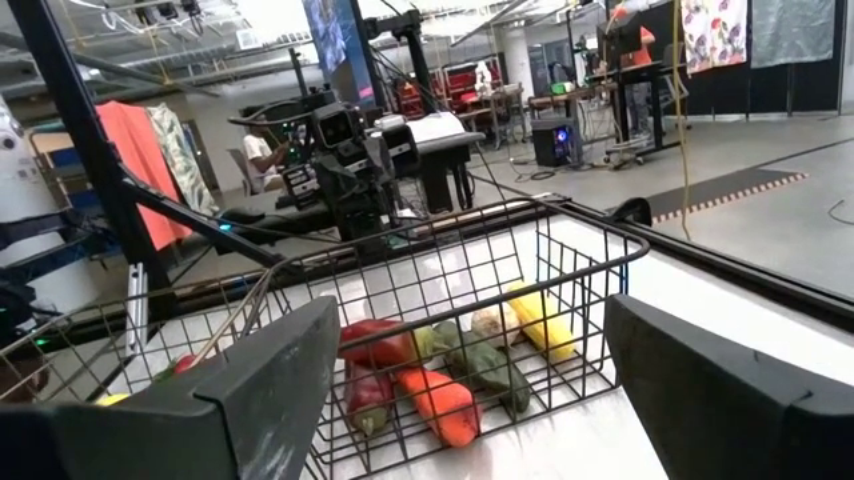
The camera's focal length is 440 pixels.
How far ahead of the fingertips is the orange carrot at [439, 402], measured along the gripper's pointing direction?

16.4 cm

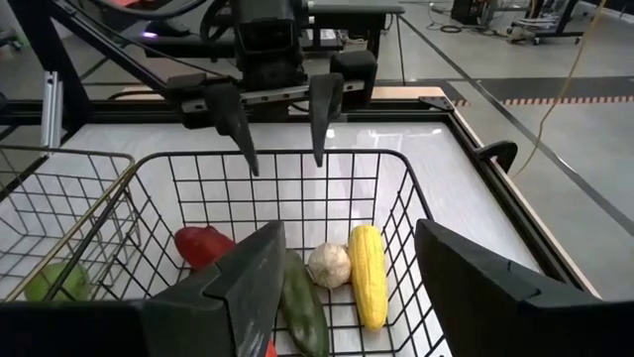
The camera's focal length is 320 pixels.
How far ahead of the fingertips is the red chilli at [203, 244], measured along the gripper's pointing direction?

19.1 cm

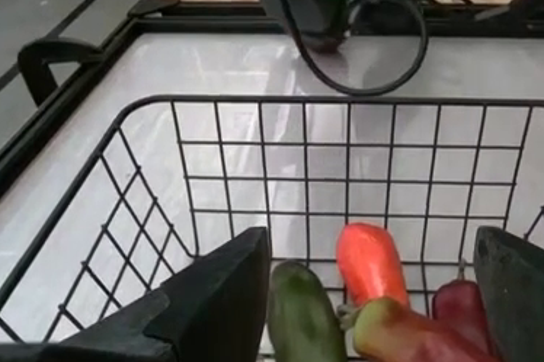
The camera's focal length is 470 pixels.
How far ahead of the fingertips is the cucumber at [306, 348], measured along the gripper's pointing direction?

11.9 cm

